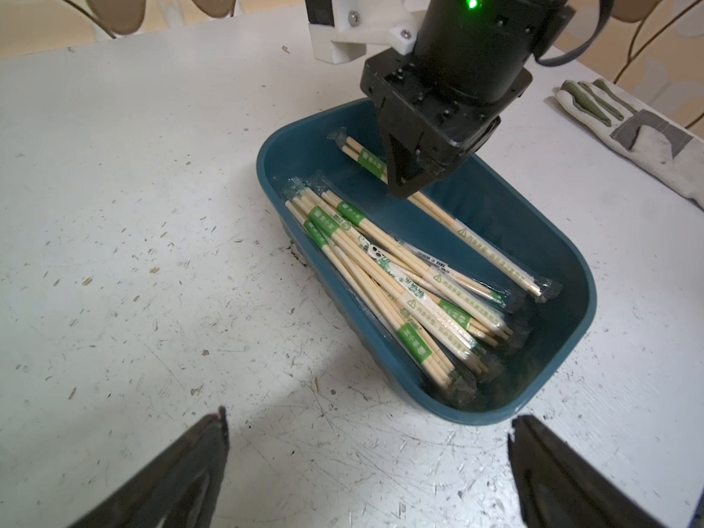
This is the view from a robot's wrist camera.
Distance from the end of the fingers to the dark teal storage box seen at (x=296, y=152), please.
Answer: about 0.238 m
